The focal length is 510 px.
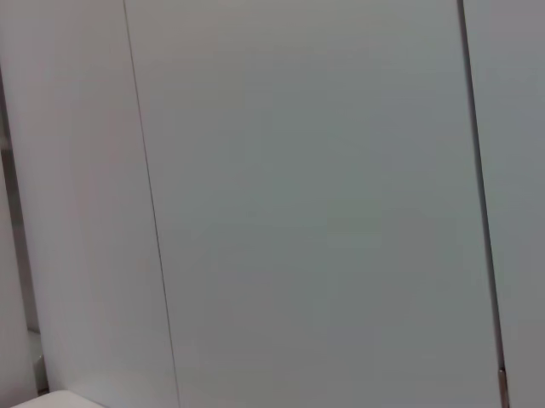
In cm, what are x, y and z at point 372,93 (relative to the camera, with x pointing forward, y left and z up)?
(37.7, -6.9, 8.2)

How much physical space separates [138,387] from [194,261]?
0.22 metres

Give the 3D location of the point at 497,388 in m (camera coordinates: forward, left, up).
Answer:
(0.341, -0.143, -0.120)

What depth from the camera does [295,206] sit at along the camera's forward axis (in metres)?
0.44

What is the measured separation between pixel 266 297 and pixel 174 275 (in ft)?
0.47

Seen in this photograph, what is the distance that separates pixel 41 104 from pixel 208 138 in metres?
0.38

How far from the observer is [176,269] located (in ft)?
1.87

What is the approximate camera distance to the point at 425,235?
36.1 centimetres

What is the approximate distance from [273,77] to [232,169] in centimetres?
9.8

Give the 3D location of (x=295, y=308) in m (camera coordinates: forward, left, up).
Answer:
(0.454, -0.015, -0.091)

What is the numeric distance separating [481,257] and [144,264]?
15.86 inches

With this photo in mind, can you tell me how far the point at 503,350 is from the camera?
33.5 centimetres

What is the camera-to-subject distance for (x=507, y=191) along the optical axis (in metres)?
0.32

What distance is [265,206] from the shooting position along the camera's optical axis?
46.5cm

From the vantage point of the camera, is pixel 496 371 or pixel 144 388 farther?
pixel 144 388

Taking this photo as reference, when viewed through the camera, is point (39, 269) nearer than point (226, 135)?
No

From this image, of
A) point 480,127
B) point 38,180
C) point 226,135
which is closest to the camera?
point 480,127

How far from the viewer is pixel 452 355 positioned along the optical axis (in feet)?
1.18

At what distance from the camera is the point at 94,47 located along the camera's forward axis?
2.089ft

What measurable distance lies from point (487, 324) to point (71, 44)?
599 millimetres

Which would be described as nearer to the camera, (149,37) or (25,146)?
(149,37)

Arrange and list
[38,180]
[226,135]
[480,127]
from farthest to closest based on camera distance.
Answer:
1. [38,180]
2. [226,135]
3. [480,127]

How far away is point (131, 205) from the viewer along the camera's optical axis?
24.37 inches
